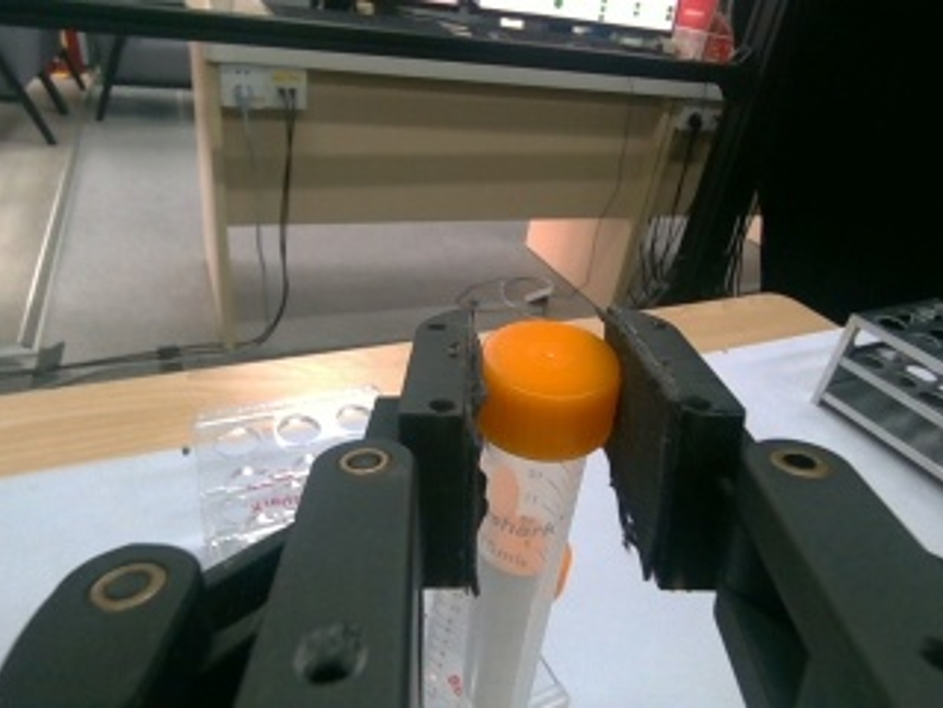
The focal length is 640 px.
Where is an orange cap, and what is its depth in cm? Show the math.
Location: (549, 364)
Endpoints: (487, 390), (617, 390)
Size in pixels = 617 - 487 = 130 px
Actual size ≈ 2.0 cm
Depth = focal length × actual size / size in pixels = 640 × 2.0 / 130 = 9.8 cm
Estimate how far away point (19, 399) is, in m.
0.382
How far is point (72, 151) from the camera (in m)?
2.684
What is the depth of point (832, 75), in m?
1.239
